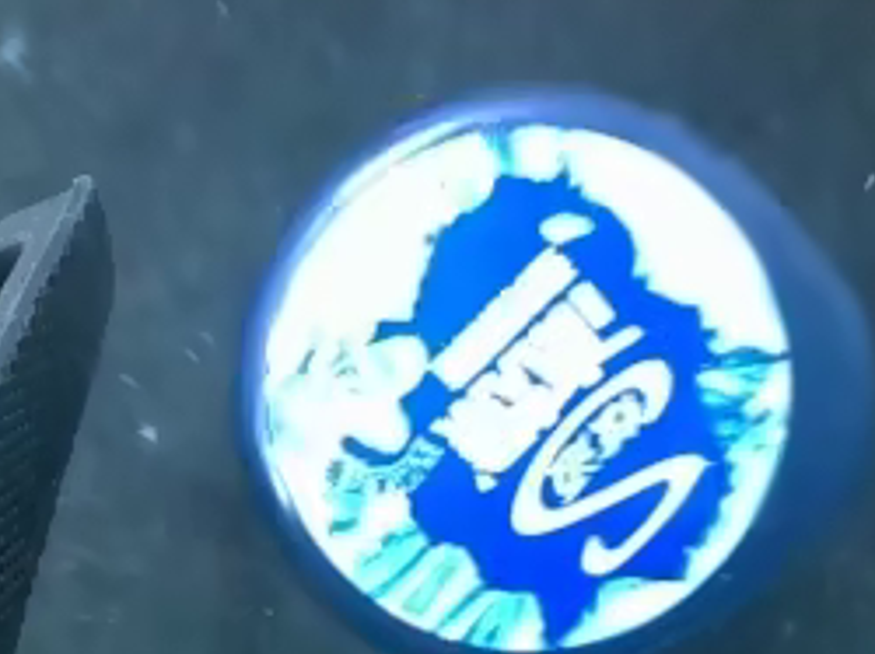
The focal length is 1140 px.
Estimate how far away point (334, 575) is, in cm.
8.5
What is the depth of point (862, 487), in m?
0.168
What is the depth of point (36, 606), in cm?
15.8
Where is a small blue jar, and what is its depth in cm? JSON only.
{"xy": [558, 351], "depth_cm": 8.7}
